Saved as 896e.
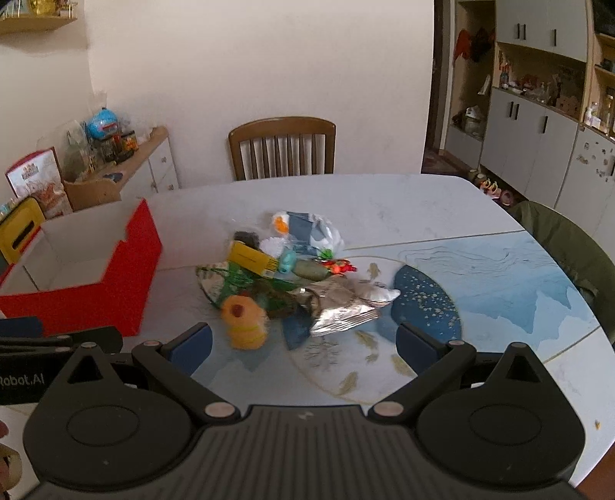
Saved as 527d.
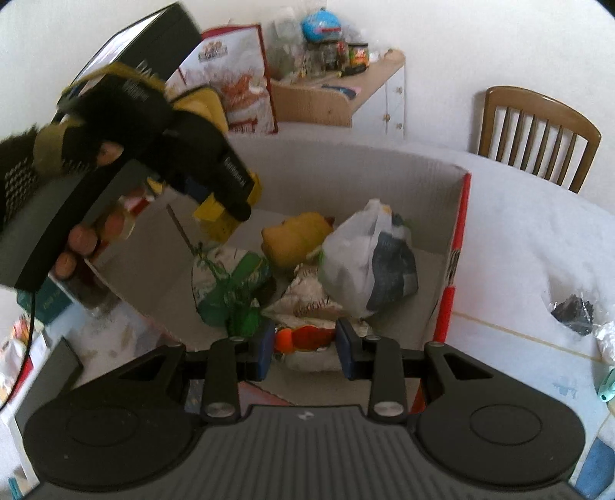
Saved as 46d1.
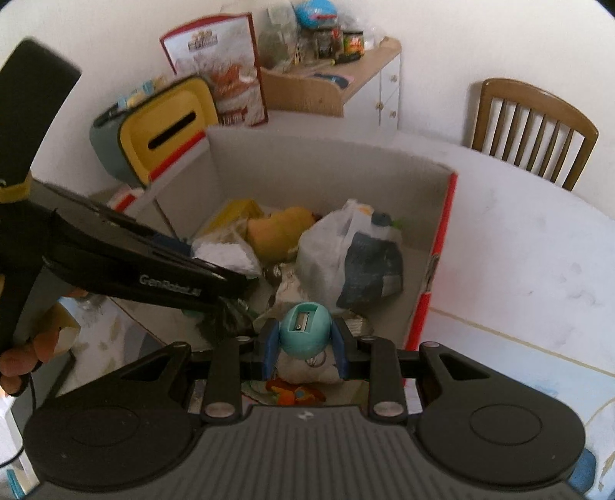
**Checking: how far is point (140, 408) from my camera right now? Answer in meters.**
~0.051 m.

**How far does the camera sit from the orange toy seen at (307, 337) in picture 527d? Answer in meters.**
~0.125 m.

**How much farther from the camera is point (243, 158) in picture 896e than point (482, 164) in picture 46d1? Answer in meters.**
0.893 m.

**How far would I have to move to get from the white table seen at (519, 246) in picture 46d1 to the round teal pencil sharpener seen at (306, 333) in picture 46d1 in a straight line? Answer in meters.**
~0.295 m.

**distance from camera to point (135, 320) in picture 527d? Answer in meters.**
~0.284 m.

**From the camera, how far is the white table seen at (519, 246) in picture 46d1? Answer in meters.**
~0.272 m.

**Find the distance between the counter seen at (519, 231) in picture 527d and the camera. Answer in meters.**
~0.285 m.

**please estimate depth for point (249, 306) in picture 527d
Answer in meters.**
~0.247 m.

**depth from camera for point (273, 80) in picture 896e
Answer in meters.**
~1.062 m.

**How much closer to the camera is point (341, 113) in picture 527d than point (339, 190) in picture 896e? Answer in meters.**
0.111 m.

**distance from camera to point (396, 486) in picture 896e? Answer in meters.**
~0.035 m.

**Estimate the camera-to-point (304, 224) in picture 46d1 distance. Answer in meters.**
~0.288 m.

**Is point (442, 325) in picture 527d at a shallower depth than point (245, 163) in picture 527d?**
Yes.

